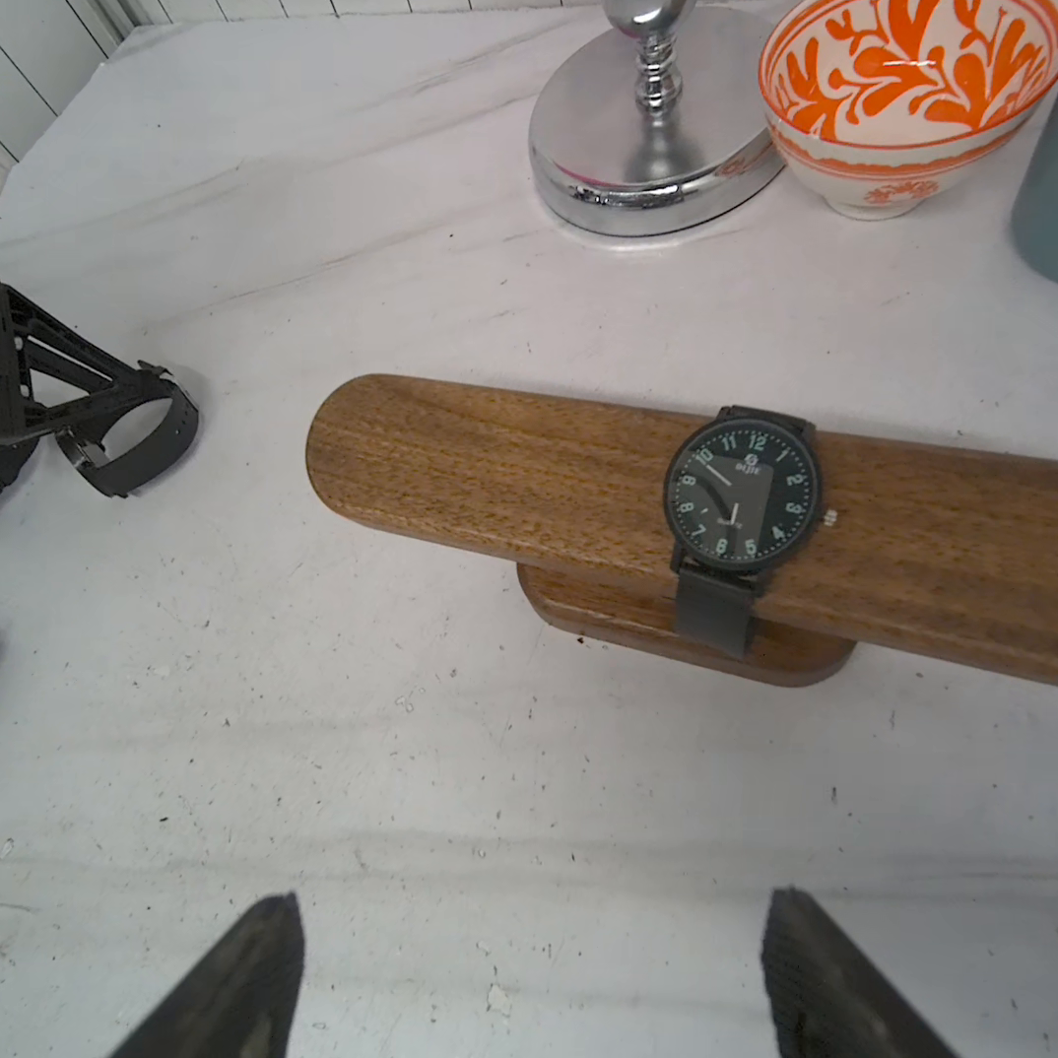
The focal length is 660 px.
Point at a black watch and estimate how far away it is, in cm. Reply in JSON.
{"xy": [741, 480], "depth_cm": 19.9}
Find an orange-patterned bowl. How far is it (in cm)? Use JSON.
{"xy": [911, 66], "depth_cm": 32.9}
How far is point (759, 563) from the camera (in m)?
0.188
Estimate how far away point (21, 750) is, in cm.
33.9
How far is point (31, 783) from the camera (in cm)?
32.8
